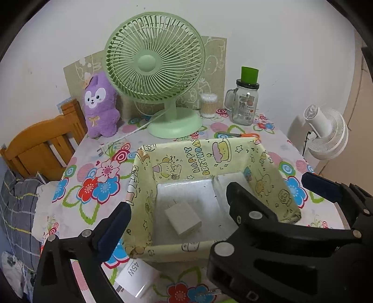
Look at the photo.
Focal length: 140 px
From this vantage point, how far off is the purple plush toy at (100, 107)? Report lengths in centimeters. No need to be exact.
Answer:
Approximately 36 cm.
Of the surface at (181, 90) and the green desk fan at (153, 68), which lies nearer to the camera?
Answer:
That would be the green desk fan at (153, 68).
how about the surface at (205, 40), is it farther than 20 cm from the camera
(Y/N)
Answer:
Y.
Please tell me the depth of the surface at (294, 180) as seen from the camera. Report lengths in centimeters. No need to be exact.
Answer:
Roughly 27 cm from the viewpoint.
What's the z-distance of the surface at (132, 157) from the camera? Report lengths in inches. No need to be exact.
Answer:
13 in from the camera.
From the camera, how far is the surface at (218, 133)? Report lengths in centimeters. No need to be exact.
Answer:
It's roughly 40 cm from the lens.
